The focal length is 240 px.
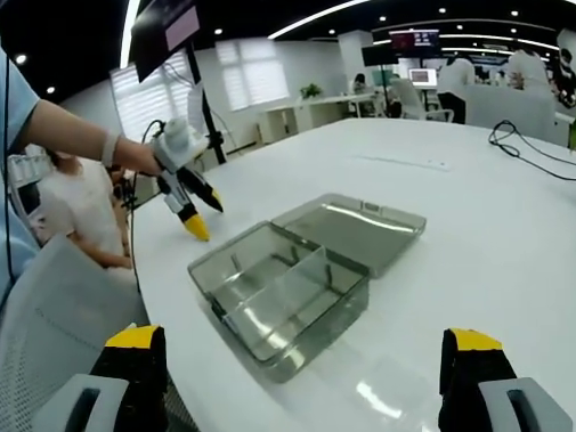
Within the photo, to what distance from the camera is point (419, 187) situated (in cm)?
38.3

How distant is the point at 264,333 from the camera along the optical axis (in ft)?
0.674

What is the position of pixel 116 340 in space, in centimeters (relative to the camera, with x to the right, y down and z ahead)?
(-7.6, 5.3, 7.5)

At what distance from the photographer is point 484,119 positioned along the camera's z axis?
71.8 centimetres

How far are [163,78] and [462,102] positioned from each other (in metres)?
4.892

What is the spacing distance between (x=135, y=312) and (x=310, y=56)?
20.948ft

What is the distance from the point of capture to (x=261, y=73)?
4.689 m

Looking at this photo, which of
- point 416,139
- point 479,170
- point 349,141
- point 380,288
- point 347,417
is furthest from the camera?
point 349,141

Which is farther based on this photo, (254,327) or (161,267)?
(161,267)

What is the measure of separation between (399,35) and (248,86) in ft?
11.650

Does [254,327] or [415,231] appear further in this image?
[415,231]

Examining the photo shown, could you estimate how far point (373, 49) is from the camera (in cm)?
272.1

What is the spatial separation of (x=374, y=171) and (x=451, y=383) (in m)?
0.479

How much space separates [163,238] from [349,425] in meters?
0.452

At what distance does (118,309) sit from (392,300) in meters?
0.316

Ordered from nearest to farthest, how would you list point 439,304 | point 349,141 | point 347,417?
point 347,417, point 439,304, point 349,141

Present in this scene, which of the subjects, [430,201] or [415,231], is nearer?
[415,231]

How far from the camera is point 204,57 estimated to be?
157.70 inches

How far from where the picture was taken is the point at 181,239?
0.419 m

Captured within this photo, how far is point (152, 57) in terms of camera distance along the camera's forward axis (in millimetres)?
810

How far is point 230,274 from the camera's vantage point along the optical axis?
0.942ft

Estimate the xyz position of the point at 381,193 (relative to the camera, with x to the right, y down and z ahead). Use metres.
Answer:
(0.162, -0.041, 0.398)

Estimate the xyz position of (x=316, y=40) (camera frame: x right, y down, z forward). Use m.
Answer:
(0.645, -4.549, 4.998)
